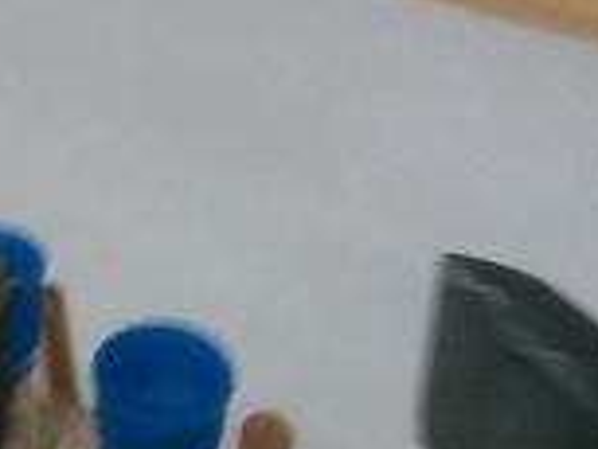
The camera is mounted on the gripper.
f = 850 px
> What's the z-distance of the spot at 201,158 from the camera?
13.3 inches.
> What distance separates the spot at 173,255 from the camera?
11.6 inches.
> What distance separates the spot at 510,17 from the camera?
18.5 inches.
